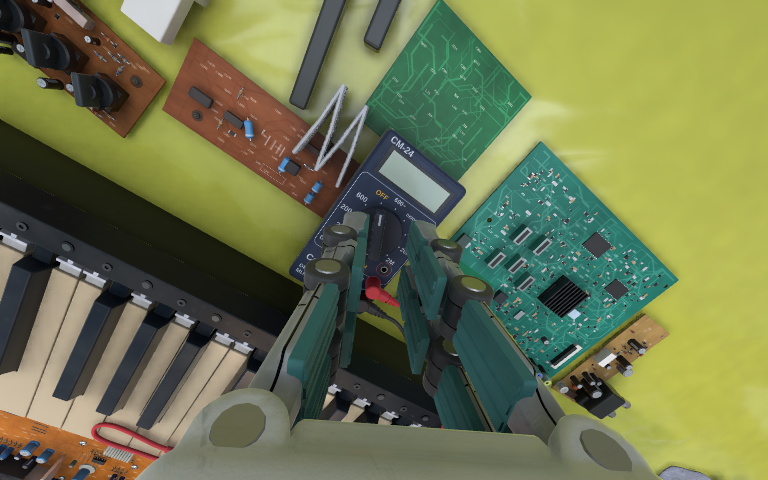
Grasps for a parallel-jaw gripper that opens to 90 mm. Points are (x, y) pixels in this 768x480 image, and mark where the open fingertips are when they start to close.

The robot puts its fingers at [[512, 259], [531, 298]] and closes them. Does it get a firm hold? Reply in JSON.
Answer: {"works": false, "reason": "blocked"}

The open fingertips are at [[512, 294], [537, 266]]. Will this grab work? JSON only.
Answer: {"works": true}

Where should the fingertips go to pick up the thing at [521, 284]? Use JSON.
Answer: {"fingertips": [[496, 288], [548, 270]]}

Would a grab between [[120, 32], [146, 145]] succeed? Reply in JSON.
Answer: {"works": false, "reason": "misses"}

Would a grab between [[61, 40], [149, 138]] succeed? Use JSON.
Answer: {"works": false, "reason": "blocked"}

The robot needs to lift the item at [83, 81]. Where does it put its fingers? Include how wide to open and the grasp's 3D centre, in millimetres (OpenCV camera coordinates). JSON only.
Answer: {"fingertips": [[88, 31], [125, 145]], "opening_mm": 61, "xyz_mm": [-167, -89, 175]}

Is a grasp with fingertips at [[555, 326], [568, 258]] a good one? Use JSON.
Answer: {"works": true}

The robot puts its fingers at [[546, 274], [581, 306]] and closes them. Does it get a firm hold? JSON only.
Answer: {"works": true}

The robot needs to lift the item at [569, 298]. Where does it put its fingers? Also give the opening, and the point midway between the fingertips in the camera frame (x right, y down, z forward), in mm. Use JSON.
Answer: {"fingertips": [[542, 280], [577, 308]], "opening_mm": 49, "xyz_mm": [153, 48, 250]}

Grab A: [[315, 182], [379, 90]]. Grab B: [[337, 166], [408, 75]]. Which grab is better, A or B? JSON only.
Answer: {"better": "A", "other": "finger_hits_object"}

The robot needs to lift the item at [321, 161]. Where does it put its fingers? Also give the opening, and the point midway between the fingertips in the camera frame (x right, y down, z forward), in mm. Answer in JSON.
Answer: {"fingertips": [[307, 106], [372, 162]], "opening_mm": 54, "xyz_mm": [-29, -70, 192]}

